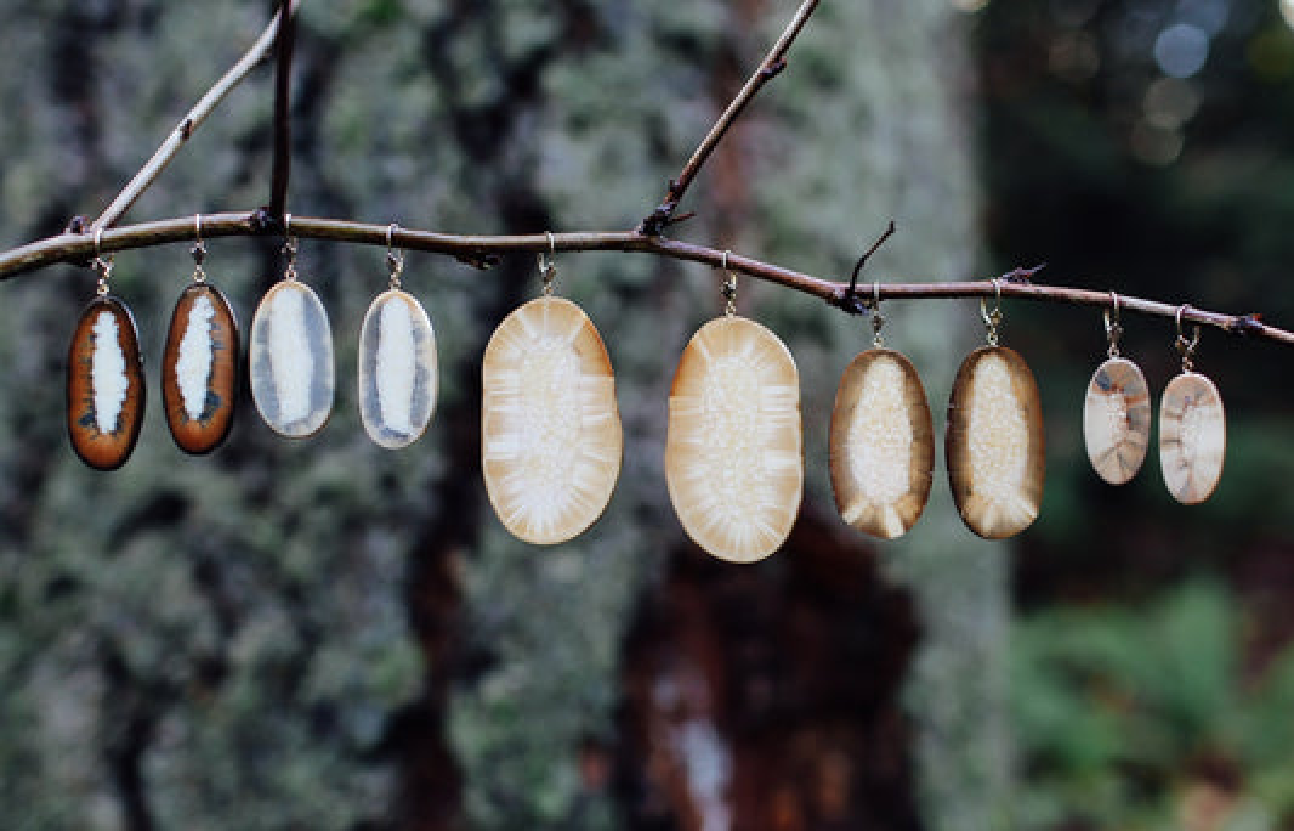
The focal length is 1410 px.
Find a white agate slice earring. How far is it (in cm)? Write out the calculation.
Location: (396, 363)
Edges: (394, 224), (396, 445)
Size in the image = sqrt((396 - 394)^2 + (445 - 224)^2) = 221 px
Real size ≈ 4.7 cm
Depth = focal length * real size / size in the image = 1410 * 4.7 / 221 = 30.0 cm
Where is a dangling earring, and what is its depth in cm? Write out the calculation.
Location: (549, 419)
Edges: (549, 234), (552, 543)
Size in the image = sqrt((552 - 549)^2 + (543 - 234)^2) = 309 px
Real size ≈ 6.4 cm
Depth = focal length * real size / size in the image = 1410 * 6.4 / 309 = 29.2 cm
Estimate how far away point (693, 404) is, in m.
0.29
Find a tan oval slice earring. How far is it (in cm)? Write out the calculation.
Location: (996, 436)
Edges: (994, 280), (999, 538)
Size in the image = sqrt((999 - 994)^2 + (538 - 280)^2) = 258 px
Real size ≈ 5.6 cm
Depth = focal length * real size / size in the image = 1410 * 5.6 / 258 = 30.6 cm
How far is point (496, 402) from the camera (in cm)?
29.3
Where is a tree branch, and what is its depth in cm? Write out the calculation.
Location: (603, 241)
Edges: (10, 251), (1292, 338)
Size in the image = sqrt((1292 - 10)^2 + (338 - 251)^2) = 1285 px
Real size ≈ 25.2 cm
Depth = focal length * real size / size in the image = 1410 * 25.2 / 1285 = 27.7 cm
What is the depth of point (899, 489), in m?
0.30
